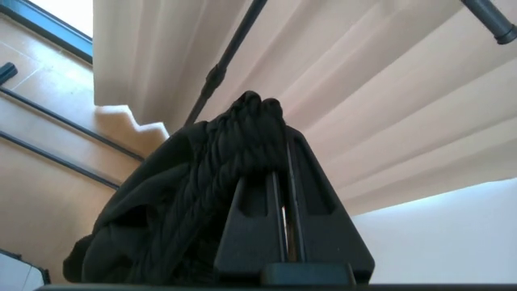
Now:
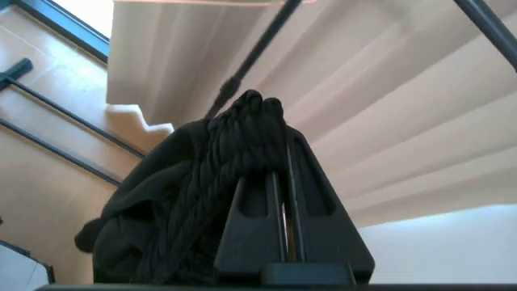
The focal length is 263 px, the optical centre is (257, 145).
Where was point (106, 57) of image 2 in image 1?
[91, 58]
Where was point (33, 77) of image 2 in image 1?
[18, 81]
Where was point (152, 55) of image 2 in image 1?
[137, 52]
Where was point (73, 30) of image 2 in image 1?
[56, 32]
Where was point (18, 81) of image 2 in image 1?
[2, 86]
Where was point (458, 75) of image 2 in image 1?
[443, 52]
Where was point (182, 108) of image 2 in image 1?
[172, 105]
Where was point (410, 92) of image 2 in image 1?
[397, 73]
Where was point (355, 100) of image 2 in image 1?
[344, 85]
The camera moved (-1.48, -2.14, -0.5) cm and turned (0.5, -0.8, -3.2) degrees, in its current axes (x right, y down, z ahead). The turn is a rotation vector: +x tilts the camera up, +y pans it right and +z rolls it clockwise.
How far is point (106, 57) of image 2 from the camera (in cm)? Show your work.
Same point in image 1: (91, 58)
Lens distortion: small
With the camera's turn undone = (91, 58) rotated by (-0.5, 0.8, 3.2) degrees = (102, 52)
Disparity in y = 52 - 57 = -5 px, too small to triangulate
Estimated depth ≈ 127.8 cm
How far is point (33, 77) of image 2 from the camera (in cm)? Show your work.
Same point in image 1: (18, 81)
Lens distortion: small
With the camera's turn undone = (18, 81) rotated by (-0.5, 0.8, 3.2) degrees = (29, 71)
Disparity in y = 71 - 77 = -6 px, too small to triangulate
Estimated depth ≈ 108.9 cm
